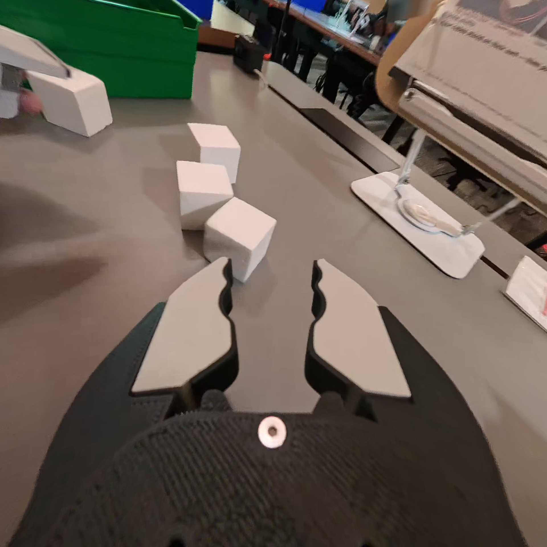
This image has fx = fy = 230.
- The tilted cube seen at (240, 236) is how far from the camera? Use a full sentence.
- In camera coordinates, the tilted cube seen at (240, 236) has a depth of 19.2 centimeters.
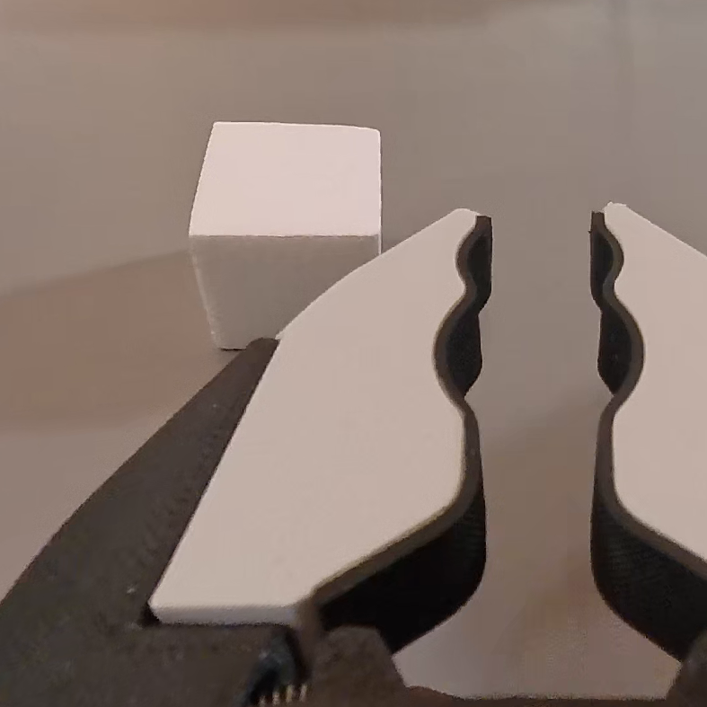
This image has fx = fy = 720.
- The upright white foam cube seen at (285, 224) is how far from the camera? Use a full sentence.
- In camera coordinates, the upright white foam cube seen at (285, 224) has a depth of 20.3 centimeters.
